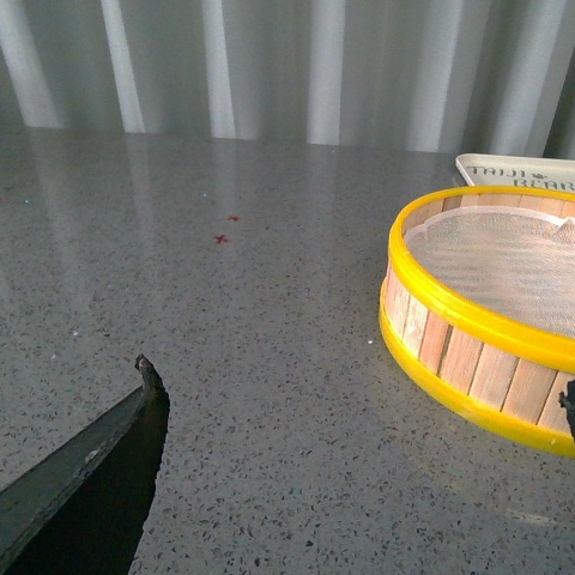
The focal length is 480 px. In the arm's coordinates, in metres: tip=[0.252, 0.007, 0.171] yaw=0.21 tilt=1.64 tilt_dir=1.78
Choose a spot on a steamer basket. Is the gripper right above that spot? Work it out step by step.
Steamer basket: at (514, 340)
Going straight down, the gripper lands: below the image
Error right in the image ~ 0.085 m
Error up in the image ~ 0.110 m
Image right, in the arm's axes = (cos(yaw), sin(yaw)) = (cos(0.21), sin(0.21)) = (0.978, 0.208)
Image up, in the arm's axes = (-sin(yaw), cos(yaw)) = (-0.208, 0.978)
Move = error right * image right + error up * image up = 0.085 * (0.978, 0.208) + 0.110 * (-0.208, 0.978) = (0.060, 0.125) m
New position = tip + move = (0.252, 0.007) + (0.060, 0.125) = (0.312, 0.132) m
Distance to move = sqrt(0.060**2 + 0.125**2) = 0.139 m
Lined up (within 0.02 m)? 0.139 >= 0.02, so no
